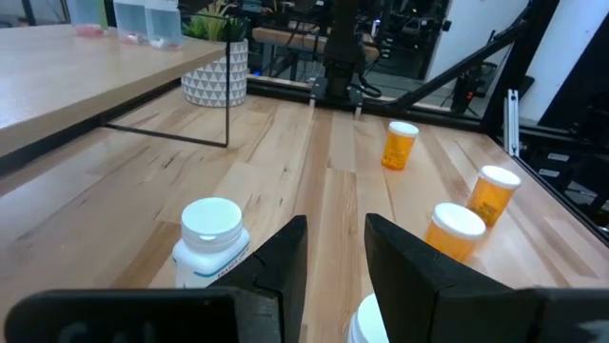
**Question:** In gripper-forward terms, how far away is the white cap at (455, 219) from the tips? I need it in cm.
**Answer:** 14.4

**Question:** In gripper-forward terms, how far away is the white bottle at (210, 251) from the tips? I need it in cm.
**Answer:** 7.1

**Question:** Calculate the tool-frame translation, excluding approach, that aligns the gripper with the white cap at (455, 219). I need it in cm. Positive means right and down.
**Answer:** 11.9, 7.3

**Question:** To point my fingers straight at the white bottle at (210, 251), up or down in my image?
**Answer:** down

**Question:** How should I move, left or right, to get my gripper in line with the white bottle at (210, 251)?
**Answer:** left

